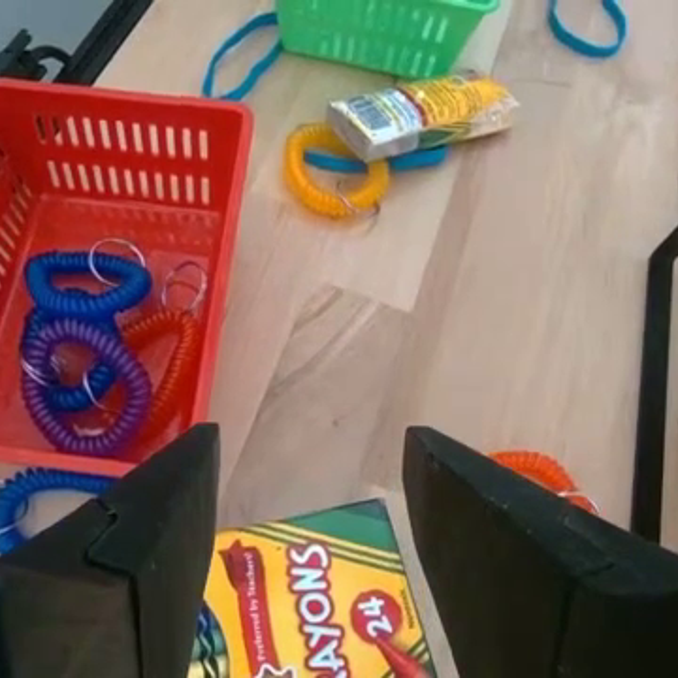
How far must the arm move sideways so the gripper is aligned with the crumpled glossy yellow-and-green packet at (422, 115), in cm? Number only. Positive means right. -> 6.2
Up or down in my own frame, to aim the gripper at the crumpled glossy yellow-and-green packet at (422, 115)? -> up
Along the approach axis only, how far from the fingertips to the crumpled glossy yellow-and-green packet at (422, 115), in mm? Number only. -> 207
